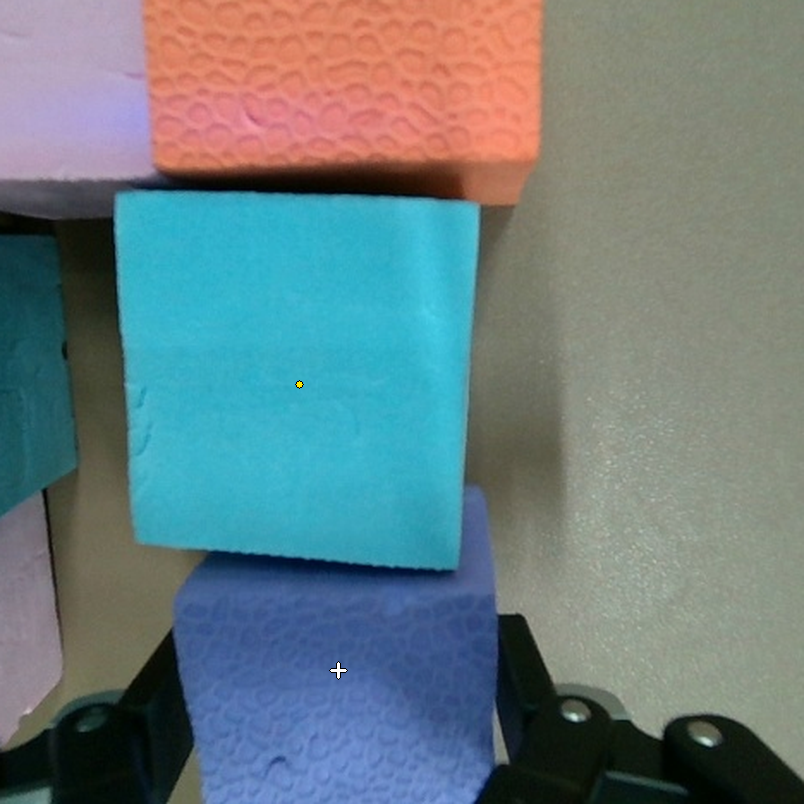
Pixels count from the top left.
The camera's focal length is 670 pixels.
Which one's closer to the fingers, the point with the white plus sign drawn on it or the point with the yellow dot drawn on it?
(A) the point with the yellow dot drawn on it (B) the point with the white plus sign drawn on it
(B)
